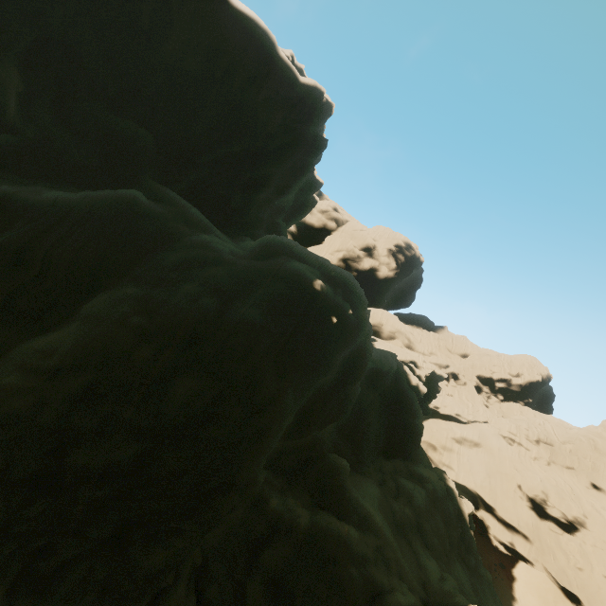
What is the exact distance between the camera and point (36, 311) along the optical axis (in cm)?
1636

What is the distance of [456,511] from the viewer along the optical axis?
27234 millimetres

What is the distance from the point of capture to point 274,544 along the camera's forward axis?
17078 millimetres

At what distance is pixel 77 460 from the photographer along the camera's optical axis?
1125 centimetres

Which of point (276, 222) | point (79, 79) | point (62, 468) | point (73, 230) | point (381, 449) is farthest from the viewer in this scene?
point (276, 222)

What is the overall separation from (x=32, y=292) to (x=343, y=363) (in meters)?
19.0

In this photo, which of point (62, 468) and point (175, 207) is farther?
point (175, 207)

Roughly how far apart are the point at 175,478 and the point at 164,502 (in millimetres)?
1609

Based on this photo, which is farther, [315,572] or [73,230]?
[73,230]

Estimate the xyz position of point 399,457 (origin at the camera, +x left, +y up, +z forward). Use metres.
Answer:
(-9.67, -15.58, 30.50)

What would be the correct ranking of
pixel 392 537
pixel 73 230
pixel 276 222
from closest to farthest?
pixel 73 230, pixel 392 537, pixel 276 222

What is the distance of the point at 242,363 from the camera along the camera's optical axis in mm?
13508

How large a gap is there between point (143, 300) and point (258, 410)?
7.88 m

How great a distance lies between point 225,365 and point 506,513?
50.4 meters

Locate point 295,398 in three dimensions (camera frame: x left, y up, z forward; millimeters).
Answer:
(372, -4986, 15875)

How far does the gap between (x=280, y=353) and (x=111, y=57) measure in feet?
76.9

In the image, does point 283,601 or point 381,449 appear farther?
point 381,449

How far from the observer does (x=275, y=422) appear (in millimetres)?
13031

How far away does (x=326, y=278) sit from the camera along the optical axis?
19.6 m

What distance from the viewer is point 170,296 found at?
49.3 ft

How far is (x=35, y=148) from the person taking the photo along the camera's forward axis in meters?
20.6

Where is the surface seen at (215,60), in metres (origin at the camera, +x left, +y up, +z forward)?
(7.16, 19.85, 24.77)

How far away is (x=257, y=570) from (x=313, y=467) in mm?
6658
